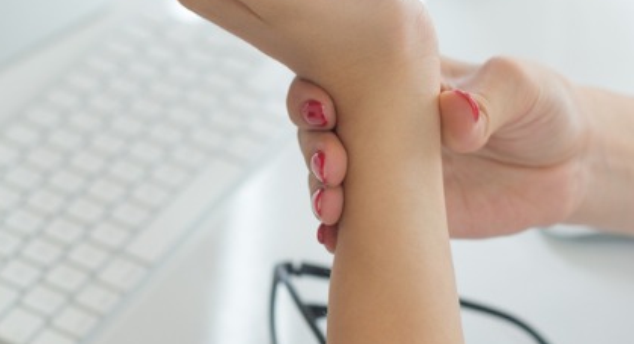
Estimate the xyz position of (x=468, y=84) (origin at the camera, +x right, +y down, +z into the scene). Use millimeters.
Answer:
(76, -45, 730)

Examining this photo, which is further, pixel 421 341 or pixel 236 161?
pixel 236 161

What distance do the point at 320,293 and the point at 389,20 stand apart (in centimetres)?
19

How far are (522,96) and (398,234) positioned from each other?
11 centimetres

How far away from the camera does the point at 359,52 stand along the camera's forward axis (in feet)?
2.21

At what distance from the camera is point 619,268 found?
0.84 meters

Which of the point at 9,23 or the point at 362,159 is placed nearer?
the point at 362,159

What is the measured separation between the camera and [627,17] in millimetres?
1041

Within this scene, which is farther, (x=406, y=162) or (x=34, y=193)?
(x=34, y=193)

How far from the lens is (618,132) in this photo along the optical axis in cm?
83

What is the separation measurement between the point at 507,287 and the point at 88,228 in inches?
9.4

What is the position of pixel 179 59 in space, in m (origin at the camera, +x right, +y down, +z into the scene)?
(-0.09, -0.07, 0.92)

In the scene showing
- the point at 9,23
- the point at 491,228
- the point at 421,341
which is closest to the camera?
the point at 421,341

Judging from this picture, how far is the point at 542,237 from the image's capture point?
86cm

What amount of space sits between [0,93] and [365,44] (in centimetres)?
31

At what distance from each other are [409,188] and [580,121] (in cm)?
17

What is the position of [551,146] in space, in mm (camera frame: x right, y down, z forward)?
(127, -14, 786)

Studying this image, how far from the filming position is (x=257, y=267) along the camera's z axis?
81 centimetres

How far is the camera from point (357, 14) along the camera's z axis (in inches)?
25.9

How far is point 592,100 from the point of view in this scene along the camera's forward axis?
2.72 feet

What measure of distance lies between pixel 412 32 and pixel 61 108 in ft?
0.92

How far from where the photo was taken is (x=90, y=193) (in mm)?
812

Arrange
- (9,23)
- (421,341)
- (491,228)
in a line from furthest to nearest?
(9,23), (491,228), (421,341)
